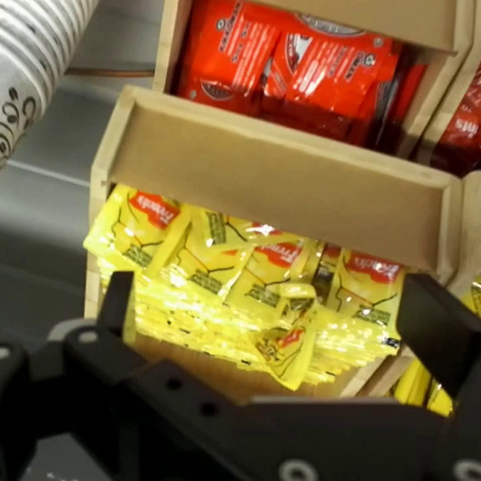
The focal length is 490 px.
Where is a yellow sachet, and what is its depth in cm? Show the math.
Pixel: (125, 238)
Edge pixels: (109, 262), (152, 193)
Apparent size = √((152 - 109)² + (262 - 193)²) = 81 px
Physical size ≈ 4.0 cm
Distance = focal length × physical size / apparent size = 490 × 4.0 / 81 = 24.2 cm
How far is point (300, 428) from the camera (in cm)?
8.7
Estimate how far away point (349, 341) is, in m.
0.241
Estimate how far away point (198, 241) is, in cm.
23.1
